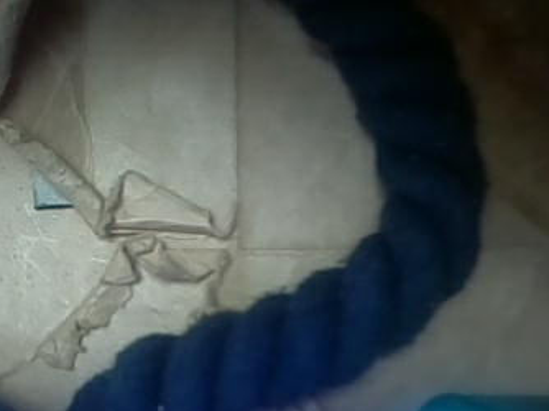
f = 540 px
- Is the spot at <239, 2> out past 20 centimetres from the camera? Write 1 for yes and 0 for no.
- 0
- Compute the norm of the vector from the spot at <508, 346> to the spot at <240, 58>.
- 7.2 centimetres.
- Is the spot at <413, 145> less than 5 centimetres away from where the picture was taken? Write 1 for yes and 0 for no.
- 0
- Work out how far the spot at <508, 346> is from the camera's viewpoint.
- 10.1 centimetres.
